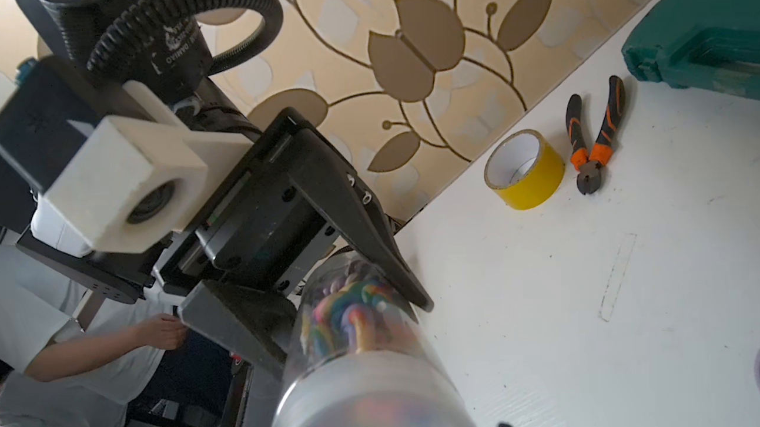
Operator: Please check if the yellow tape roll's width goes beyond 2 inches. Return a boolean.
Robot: True
